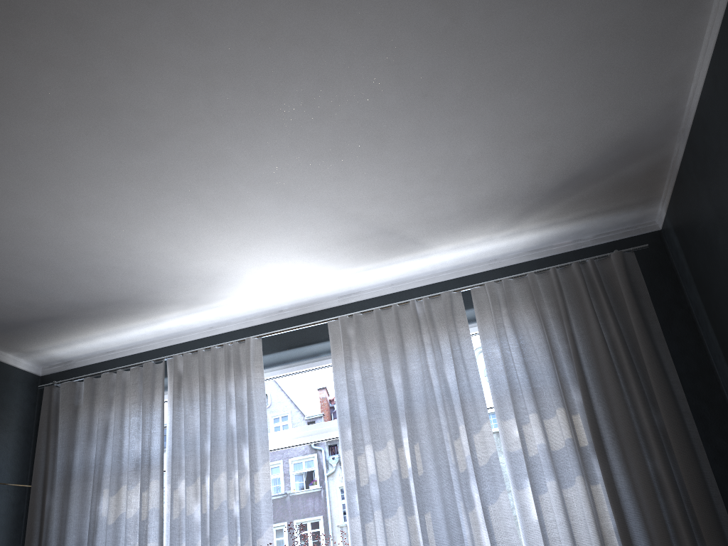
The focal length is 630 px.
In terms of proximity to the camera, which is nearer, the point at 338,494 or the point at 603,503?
the point at 603,503

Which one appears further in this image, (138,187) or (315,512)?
(315,512)

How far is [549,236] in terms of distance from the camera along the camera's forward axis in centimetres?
374

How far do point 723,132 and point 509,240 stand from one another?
1372mm

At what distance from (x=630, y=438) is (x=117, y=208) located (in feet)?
8.94

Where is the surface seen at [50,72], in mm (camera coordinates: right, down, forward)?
(-1104, -739, 2216)

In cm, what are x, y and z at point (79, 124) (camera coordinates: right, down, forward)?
(-111, -62, 246)

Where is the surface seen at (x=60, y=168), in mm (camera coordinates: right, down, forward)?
(-1286, -487, 2668)

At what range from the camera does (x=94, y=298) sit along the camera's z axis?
3.73 m

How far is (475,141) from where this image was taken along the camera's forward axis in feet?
9.38

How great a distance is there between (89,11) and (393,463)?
2.56m

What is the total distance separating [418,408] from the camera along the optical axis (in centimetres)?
352

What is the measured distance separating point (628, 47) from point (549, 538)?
2.23m

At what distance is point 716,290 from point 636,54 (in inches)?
49.8

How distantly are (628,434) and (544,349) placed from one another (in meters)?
0.60

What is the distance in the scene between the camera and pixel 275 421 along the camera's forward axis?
4.14m

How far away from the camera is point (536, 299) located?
3545mm

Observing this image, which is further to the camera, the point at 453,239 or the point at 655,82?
the point at 453,239

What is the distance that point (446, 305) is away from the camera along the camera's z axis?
3667mm

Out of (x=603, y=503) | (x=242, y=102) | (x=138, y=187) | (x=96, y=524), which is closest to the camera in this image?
(x=242, y=102)

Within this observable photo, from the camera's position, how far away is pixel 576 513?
306 cm

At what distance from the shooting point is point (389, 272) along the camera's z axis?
3.90 m

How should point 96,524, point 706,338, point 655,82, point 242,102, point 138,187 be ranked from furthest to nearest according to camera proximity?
point 96,524 → point 706,338 → point 138,187 → point 655,82 → point 242,102
